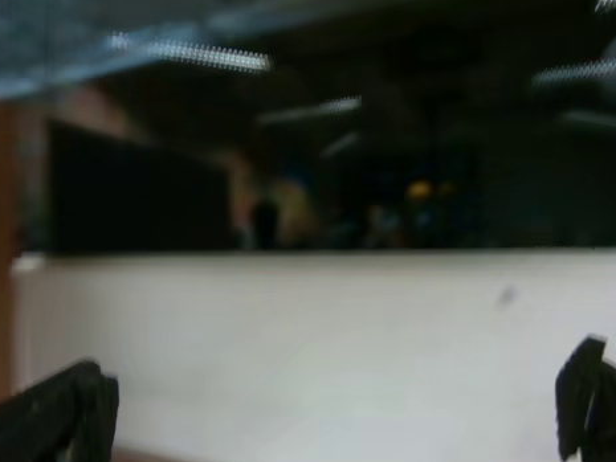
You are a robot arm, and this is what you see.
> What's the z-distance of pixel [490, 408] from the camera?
The camera is 60.5cm from pixel [490, 408].
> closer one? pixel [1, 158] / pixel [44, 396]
I'd say pixel [44, 396].
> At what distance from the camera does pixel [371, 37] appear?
73.2cm or so.
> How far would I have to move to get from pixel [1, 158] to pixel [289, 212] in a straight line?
My estimate is 61.1cm.
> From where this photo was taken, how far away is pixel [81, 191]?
Pixel [81, 191] sits about 97.0cm away.
